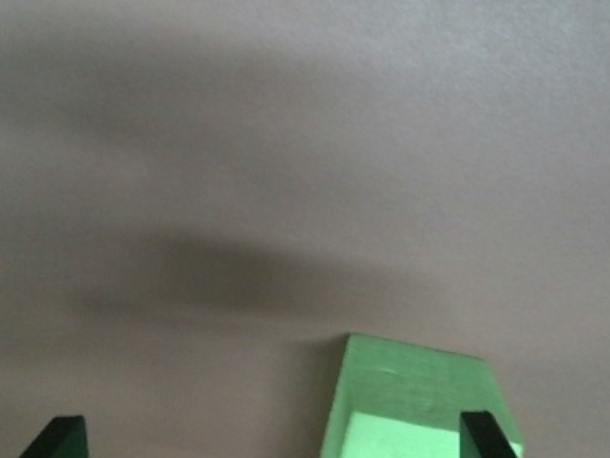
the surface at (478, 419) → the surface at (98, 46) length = 18.0 cm.
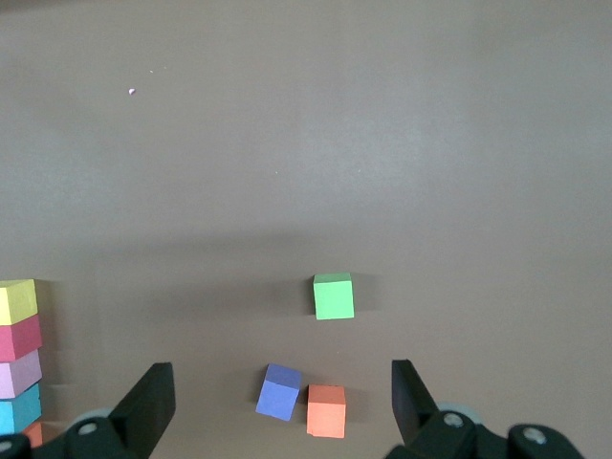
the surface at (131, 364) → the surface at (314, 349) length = 32.7 cm.
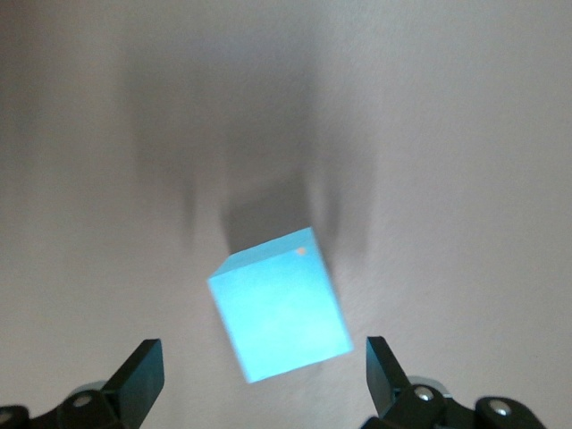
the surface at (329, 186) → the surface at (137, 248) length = 13.7 cm.
